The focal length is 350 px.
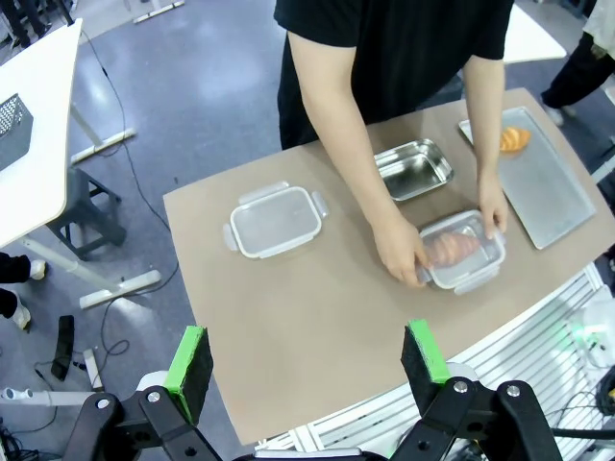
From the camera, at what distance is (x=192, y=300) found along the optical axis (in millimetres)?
707

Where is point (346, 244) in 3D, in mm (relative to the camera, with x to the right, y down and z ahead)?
(85, 19, 753)

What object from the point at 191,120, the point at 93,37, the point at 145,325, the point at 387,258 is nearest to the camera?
the point at 387,258

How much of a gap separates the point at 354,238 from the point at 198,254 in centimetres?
34.5

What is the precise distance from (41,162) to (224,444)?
4.387 feet

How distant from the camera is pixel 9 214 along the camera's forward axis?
0.800 meters

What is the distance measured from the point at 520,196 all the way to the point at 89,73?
3.024m

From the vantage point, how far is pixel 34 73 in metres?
1.072

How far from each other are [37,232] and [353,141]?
83.38 inches

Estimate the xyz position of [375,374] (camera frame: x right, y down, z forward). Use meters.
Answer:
(0.135, 0.276, 0.648)

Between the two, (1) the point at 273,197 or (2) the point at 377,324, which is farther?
(1) the point at 273,197

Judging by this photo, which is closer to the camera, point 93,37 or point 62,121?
point 62,121

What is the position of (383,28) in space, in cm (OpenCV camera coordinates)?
(13.7, -37.2, 53.8)

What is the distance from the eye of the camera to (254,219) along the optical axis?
2.532ft

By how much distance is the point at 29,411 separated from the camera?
132.8 cm

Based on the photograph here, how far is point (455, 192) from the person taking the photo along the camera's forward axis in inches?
31.64

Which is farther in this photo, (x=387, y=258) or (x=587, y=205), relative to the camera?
(x=587, y=205)

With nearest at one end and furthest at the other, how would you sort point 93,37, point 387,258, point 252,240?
point 387,258 < point 252,240 < point 93,37

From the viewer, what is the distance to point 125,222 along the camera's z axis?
69.58 inches

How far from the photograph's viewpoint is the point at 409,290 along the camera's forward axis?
71.3cm

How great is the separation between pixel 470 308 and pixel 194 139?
1.776 metres

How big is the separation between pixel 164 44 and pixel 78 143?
3.451 feet

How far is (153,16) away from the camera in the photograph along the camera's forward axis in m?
2.524
